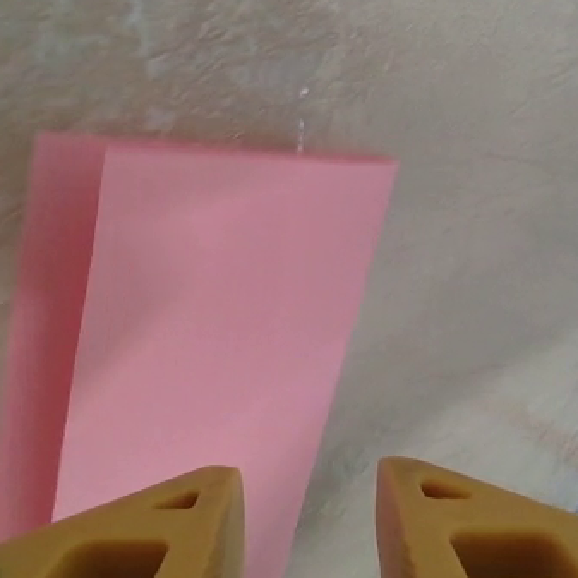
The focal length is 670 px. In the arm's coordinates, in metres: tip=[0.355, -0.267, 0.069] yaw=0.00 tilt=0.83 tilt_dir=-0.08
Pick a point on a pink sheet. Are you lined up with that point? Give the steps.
Pink sheet: pixel (220, 264)
Going straight down, the gripper lands at: (117, 348)
Error right in the image ≈ 0.025 m
Error up in the image ≈ 0.007 m
Image right, in the arm's axes = (cos(yaw), sin(yaw)) = (cos(0.00), sin(0.00)) = (1.000, 0.000)
Image up, in the arm's axes = (-sin(yaw), cos(yaw)) = (0.000, 1.000)
Move = error right × image right + error up × image up = 0.025 × (1.000, 0.000) + 0.007 × (0.000, 1.000) = (0.025, 0.007) m
New position = tip + move = (0.355, -0.267) + (0.025, 0.007) = (0.380, -0.260) m
Distance to move = √(0.025² + 0.007²) = 0.026 m
Lined up (within 0.02 m)? 0.026 ≥ 0.02, so no
